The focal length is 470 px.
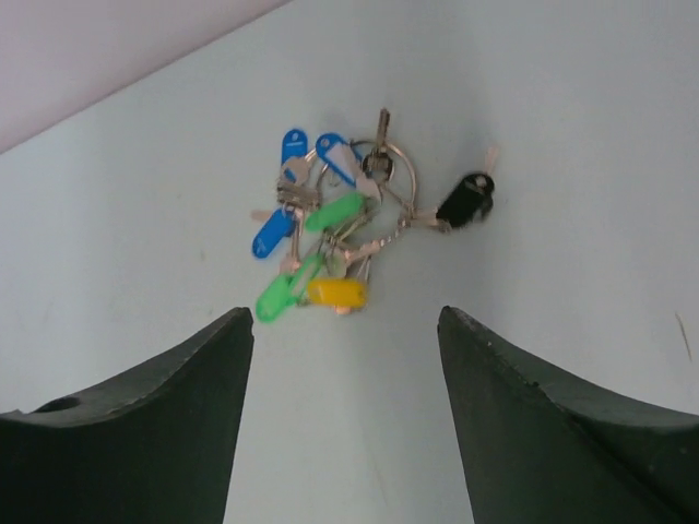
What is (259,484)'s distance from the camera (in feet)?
1.21

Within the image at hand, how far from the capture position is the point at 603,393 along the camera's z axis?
0.272 feet

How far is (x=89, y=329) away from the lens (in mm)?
475

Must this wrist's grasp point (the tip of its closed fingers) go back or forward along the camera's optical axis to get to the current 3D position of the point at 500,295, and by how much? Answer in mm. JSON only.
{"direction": "forward", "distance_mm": 153}

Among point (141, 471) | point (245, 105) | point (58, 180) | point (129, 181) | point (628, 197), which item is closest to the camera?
point (141, 471)

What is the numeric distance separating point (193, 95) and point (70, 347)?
289 millimetres

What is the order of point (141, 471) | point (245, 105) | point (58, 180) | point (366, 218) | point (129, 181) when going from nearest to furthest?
point (141, 471), point (366, 218), point (245, 105), point (129, 181), point (58, 180)

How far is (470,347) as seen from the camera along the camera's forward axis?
0.11 m

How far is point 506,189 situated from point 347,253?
0.389ft

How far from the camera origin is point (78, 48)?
42.8cm

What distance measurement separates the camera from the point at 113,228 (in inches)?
18.62

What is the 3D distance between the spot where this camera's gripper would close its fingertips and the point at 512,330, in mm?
183

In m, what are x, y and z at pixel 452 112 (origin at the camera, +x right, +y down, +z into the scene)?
(0.072, -0.104, 0.327)

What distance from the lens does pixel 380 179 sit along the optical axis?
34.4 cm

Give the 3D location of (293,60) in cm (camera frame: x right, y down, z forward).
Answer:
(-4.7, -16.9, 39.3)

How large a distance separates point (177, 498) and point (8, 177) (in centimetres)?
63.6

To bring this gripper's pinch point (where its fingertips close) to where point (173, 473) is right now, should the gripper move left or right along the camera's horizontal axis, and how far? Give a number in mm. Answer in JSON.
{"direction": "left", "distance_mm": 30}

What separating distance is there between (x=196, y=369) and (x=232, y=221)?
0.32 metres

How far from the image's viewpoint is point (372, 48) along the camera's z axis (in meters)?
0.36

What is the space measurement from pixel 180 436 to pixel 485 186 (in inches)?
9.74

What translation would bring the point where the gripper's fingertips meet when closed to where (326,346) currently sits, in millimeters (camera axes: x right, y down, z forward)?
(-16, 46, 204)

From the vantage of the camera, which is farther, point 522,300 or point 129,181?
point 129,181

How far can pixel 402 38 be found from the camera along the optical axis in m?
0.35

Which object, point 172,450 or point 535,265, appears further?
point 535,265

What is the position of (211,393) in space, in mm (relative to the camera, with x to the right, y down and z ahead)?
(-31, 29, 105)

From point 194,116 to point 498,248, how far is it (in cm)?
30.3

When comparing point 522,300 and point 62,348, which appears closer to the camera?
point 522,300
